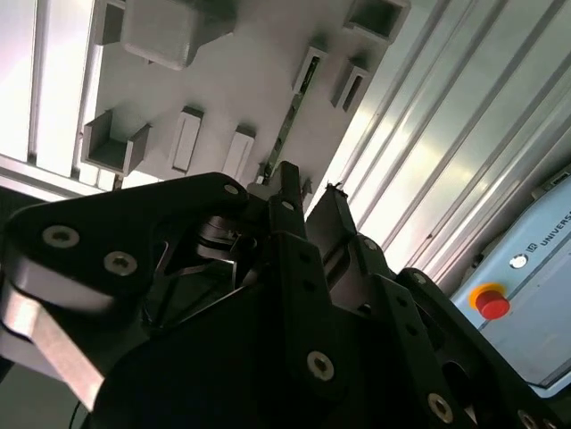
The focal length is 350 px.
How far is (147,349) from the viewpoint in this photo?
0.060 meters

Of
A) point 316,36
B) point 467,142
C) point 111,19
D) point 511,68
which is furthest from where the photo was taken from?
point 467,142

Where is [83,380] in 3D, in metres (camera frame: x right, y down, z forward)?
(-0.036, 0.030, 0.062)

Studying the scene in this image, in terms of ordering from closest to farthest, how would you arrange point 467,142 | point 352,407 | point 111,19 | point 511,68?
point 352,407 → point 111,19 → point 511,68 → point 467,142

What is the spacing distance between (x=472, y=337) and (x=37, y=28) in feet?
1.151

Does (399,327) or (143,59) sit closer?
(399,327)

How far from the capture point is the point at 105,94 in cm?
29.2

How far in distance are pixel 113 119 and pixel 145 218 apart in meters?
0.262

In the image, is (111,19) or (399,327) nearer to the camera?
(399,327)

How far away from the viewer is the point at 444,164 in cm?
33.5

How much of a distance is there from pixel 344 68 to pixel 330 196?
0.571 ft

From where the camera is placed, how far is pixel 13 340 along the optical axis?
73 mm

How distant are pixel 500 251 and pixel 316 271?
12.73 inches

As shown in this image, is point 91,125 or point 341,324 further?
point 91,125

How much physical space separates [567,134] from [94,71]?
42.0 cm

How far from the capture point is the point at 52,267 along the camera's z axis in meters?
0.062

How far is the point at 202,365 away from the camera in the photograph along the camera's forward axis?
0.202 ft

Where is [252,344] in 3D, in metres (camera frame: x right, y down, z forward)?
(-0.006, 0.026, 0.070)

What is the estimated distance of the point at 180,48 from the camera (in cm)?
14.9

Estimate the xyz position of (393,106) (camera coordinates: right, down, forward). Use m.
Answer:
(0.096, -0.092, 0.307)

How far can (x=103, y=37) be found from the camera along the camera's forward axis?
239mm

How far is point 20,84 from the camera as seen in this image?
0.295 meters

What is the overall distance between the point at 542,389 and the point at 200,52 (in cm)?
57.7
